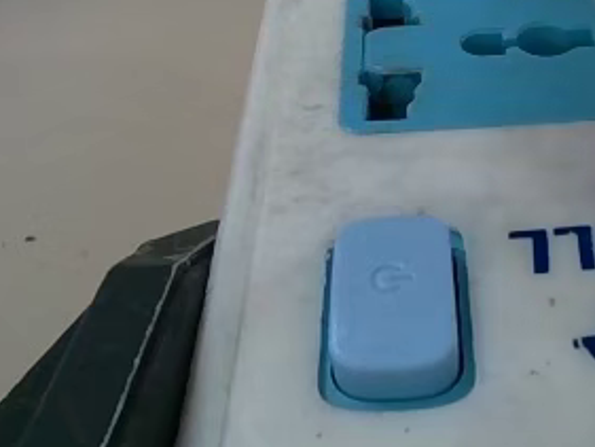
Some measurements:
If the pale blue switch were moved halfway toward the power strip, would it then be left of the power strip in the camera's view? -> yes
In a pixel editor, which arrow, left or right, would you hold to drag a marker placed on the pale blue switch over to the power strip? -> right
